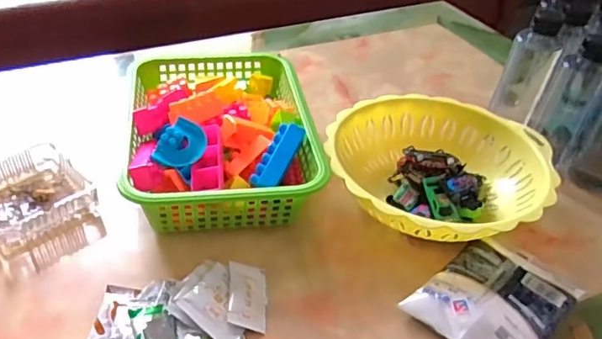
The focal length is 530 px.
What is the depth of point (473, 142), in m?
0.58
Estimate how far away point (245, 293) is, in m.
0.51
